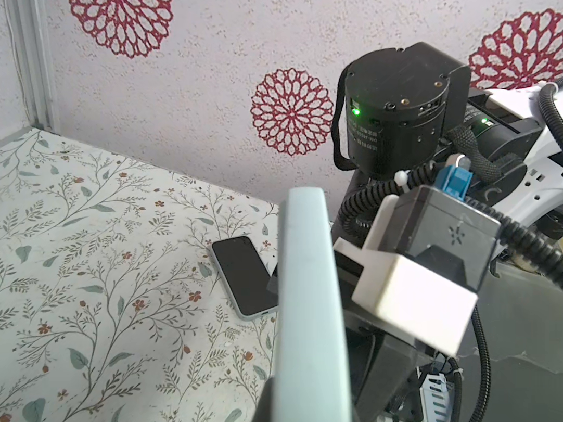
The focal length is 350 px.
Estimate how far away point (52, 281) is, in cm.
47.8
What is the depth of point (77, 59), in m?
0.71
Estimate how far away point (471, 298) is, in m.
0.11
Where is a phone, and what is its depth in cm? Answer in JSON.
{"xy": [244, 273], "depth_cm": 56.1}
